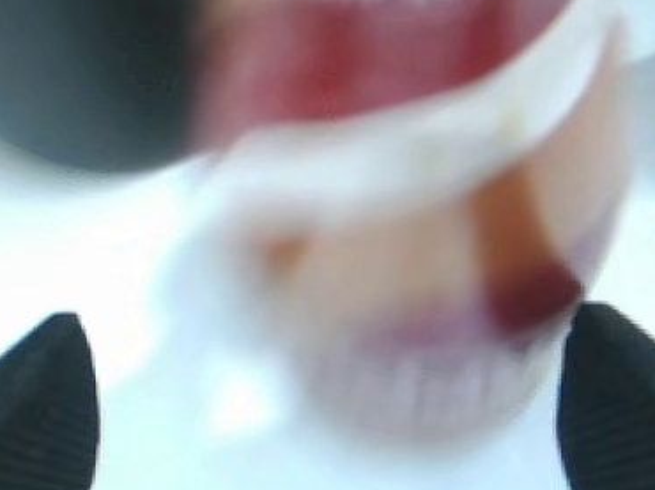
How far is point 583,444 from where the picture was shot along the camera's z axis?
0.114 metres

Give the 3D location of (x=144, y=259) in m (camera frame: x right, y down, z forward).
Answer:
(-0.036, 0.003, 0.171)

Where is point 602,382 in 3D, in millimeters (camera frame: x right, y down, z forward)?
(33, 17, 106)

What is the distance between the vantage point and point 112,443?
0.153m

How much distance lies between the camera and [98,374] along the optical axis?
0.524 feet

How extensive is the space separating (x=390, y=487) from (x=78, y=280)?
0.071m

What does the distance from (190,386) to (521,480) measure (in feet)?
0.194

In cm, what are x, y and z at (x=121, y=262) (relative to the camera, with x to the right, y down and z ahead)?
(-4.0, 0.3, 17.1)

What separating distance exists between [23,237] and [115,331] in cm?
2.9

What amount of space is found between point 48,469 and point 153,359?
0.057 meters

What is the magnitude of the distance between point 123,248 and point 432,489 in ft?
0.246

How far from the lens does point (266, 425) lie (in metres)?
0.153

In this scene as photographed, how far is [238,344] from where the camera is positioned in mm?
161

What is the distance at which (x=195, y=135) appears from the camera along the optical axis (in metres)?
0.183

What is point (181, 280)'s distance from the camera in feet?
0.554

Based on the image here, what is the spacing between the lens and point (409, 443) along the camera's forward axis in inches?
5.92

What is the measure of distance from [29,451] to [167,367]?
0.063 meters

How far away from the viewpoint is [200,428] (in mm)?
153
